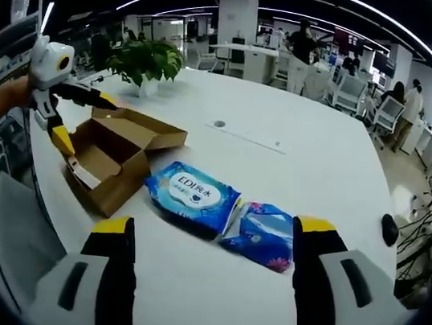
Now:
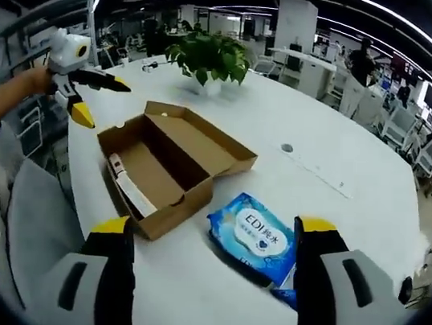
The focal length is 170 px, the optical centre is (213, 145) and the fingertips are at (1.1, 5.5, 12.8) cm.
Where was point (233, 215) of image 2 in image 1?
[167, 179]
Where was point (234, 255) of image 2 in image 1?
[171, 210]
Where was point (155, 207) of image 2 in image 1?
[100, 181]
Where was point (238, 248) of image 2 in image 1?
[175, 205]
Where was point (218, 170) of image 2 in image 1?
[146, 144]
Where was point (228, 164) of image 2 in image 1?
[152, 137]
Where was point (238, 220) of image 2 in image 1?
[171, 182]
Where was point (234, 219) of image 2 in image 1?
[168, 181]
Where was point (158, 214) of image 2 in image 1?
[103, 186]
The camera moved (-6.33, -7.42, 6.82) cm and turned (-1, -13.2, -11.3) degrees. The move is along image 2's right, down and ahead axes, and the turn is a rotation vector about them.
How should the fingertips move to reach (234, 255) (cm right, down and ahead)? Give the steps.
In image 1: (171, 210)
Lens distortion: too large to triangulate
Depth ≈ 23.0 cm
Right of the camera ≈ 3.3 cm
Down from the camera ≈ 17.6 cm
Offset = (right, down, depth) - fingertips = (3.3, 17.6, 23.0) - (1.1, 5.5, 12.8) = (2.2, 12.1, 10.2) cm
Is that point where the fingertips would close? no
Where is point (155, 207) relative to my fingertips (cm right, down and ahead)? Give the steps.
In image 1: (100, 181)
Lens distortion: too large to triangulate
Depth ≈ 26.5 cm
Right of the camera ≈ -10.0 cm
Down from the camera ≈ 10.7 cm
Offset = (right, down, depth) - fingertips = (-10.0, 10.7, 26.5) - (1.1, 5.5, 12.8) = (-11.1, 5.2, 13.7) cm
Is that point where the fingertips would close? no
